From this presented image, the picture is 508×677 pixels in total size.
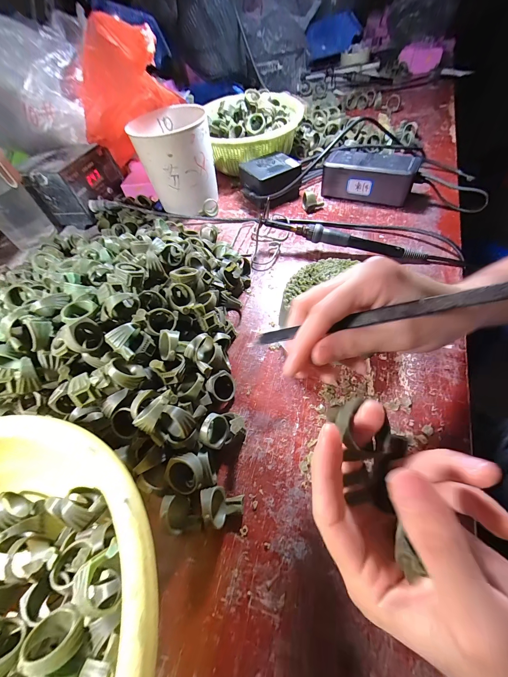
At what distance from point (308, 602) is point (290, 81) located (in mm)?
946

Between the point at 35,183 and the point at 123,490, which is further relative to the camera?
the point at 35,183

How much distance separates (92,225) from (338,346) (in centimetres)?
47.4

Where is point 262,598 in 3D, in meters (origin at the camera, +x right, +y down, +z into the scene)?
(0.005, 0.163, 0.171)

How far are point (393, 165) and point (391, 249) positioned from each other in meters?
0.140

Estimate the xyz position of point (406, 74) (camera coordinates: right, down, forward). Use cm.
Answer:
(41.7, -72.0, 74.2)

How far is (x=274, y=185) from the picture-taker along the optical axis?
42.2 centimetres

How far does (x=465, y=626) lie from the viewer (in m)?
0.092

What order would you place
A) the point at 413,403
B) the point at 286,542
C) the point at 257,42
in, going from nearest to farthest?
the point at 286,542, the point at 413,403, the point at 257,42

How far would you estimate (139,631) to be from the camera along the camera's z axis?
0.113m

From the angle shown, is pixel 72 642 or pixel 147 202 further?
pixel 147 202

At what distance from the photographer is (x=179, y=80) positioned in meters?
0.691

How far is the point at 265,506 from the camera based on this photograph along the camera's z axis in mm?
200

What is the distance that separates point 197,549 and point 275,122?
1.850ft

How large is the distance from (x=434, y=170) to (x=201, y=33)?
0.493 m

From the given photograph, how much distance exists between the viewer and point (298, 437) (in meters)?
0.227

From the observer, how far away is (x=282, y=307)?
0.884 feet

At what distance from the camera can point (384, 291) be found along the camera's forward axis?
6.05 inches

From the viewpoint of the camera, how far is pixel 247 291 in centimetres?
33.6

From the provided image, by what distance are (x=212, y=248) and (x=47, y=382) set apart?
0.792 ft

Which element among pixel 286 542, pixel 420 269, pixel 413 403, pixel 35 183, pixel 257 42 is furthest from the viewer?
pixel 257 42

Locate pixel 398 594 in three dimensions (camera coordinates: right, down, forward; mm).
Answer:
(61, 108, 115)

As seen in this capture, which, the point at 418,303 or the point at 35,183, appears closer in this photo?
the point at 418,303
